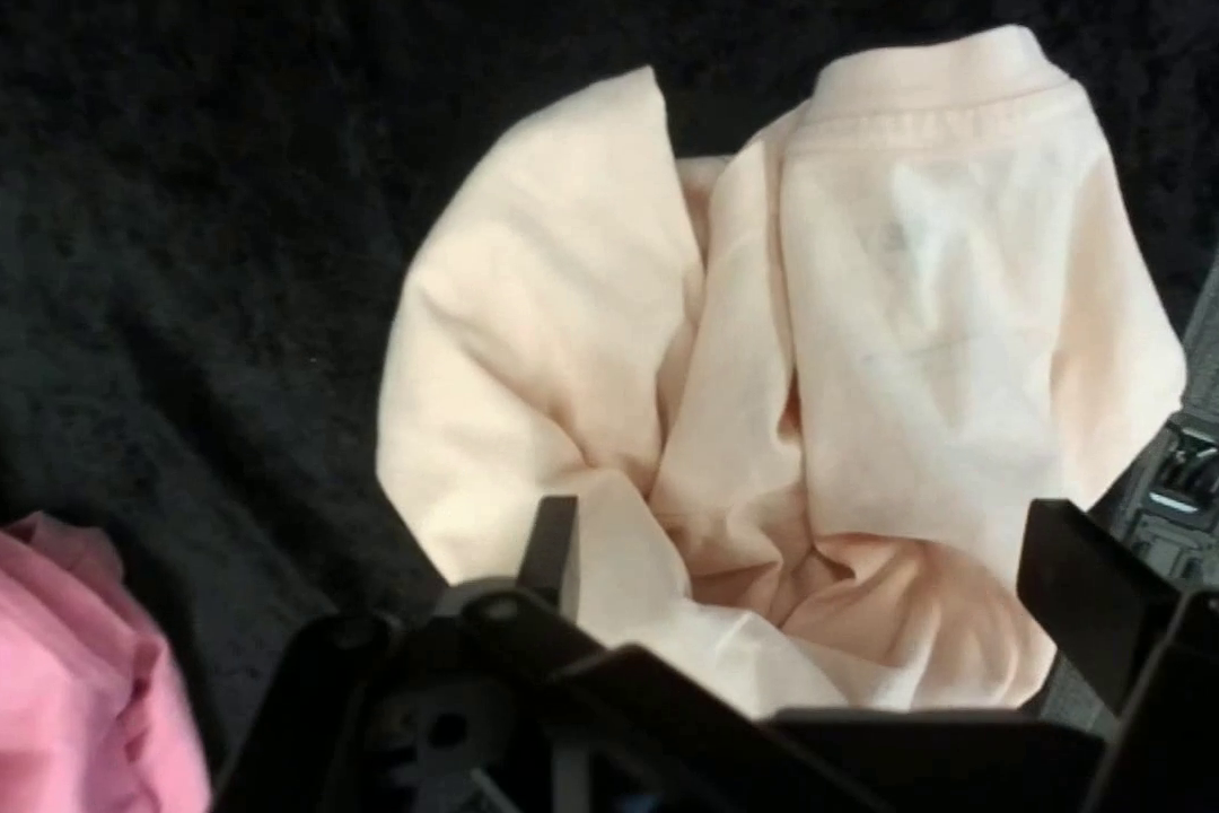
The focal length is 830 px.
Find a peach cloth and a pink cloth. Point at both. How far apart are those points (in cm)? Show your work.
Peach cloth: at (810, 346), depth ≈ 21.6 cm
Pink cloth: at (59, 735), depth ≈ 22.9 cm
Offset in the image plane ≈ 23.2 cm
Depth offset = 22.9 - 21.6 = 1.3 cm
Straight-line distance = sqrt(offset in the image plane^2 + depth offset^2) = sqrt(23.2^2 + 1.3^2) = 23.2 cm
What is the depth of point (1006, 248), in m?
0.218
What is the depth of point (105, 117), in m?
0.243
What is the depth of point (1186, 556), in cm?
126.0
